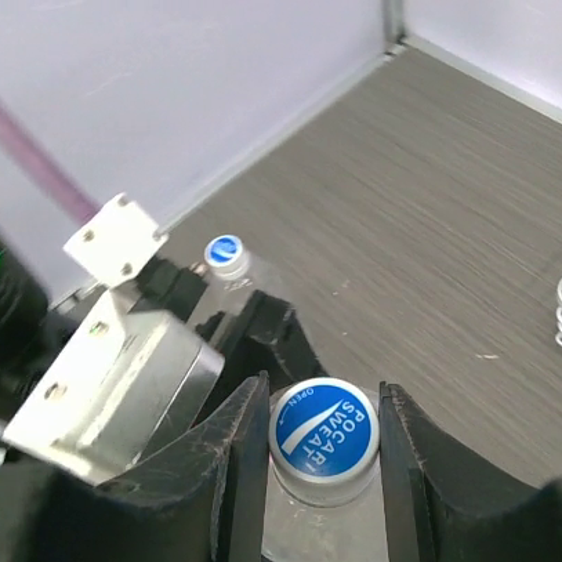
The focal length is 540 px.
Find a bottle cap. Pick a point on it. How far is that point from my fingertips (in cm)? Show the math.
Where the fingertips would meet: pixel (327, 396), depth: about 14.9 cm
Bottle cap: pixel (325, 420), depth: about 13.0 cm
Forward = object depth - fingertip depth = 13.0 - 14.9 = -1.9 cm
Right of the fingertips: about 0.0 cm
Down from the fingertips: about 0.4 cm
Distance = sqrt(forward^2 + right^2 + down^2) = sqrt((-1.9)^2 + 0.0^2 + 0.4^2) = 1.9 cm
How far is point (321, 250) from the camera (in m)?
0.679
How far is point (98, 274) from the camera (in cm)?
14.5
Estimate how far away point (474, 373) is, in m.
0.575
